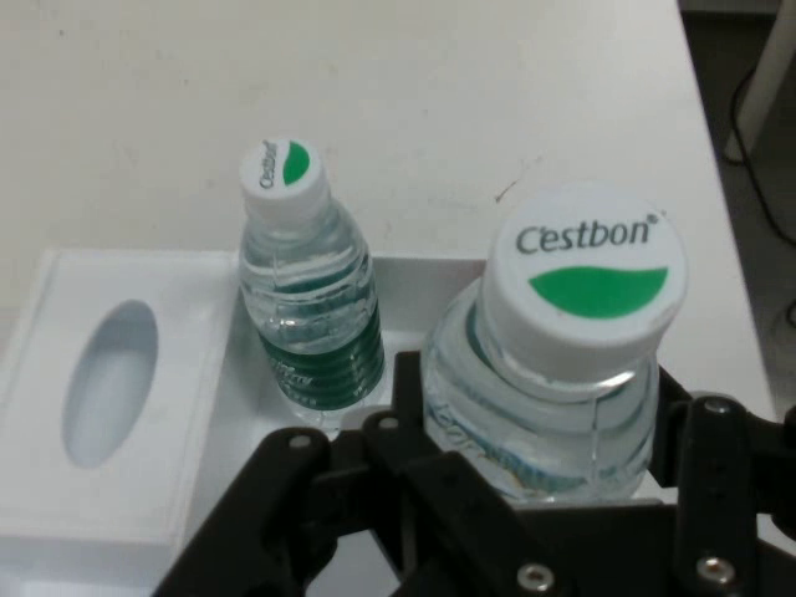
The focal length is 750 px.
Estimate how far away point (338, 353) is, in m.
0.349
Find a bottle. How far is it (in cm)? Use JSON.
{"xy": [307, 286], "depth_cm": 31.1}
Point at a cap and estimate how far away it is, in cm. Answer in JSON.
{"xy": [282, 174], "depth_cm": 27.8}
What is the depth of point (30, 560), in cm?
34.7
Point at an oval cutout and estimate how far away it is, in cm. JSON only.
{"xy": [115, 372], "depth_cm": 44.8}
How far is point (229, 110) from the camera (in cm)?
56.9
